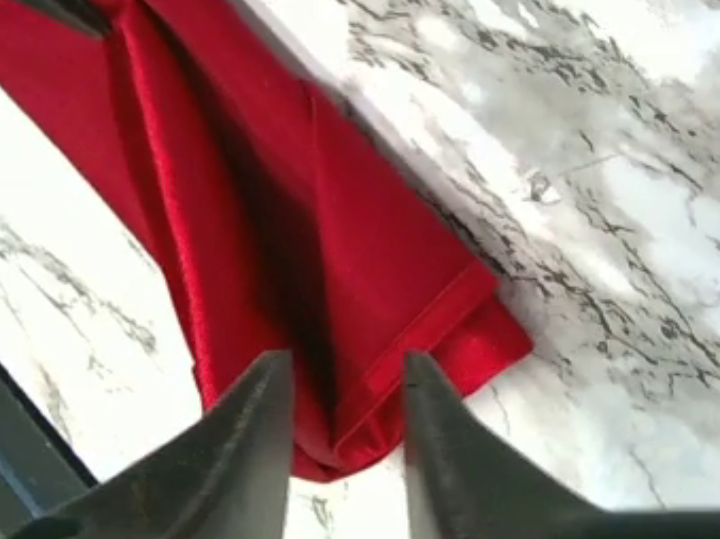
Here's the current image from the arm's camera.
Pixel (77, 329) or pixel (515, 355), farther from camera?
Answer: pixel (77, 329)
need distance pixel (515, 355) to pixel (332, 18)
Report lengths in m.
Answer: 0.091
i need the depth for pixel (642, 338)
Report lengths in m.
Answer: 0.180
What's the z-distance of pixel (427, 340) from the camera in m?
Answer: 0.198
Using depth, how far is pixel (640, 497) from pixel (642, 338) in m?
Answer: 0.043
